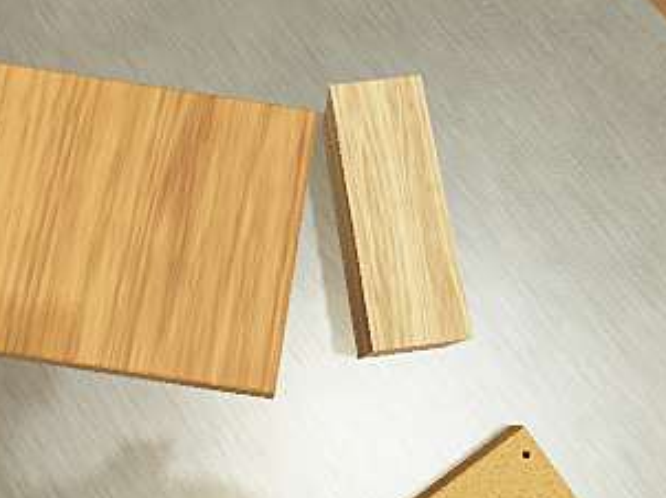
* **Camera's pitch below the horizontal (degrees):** 76 deg
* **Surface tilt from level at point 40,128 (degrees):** 0 deg
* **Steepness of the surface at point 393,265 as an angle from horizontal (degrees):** 0 deg
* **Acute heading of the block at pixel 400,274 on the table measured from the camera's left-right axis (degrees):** 81 deg
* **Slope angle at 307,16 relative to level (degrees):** 0 deg
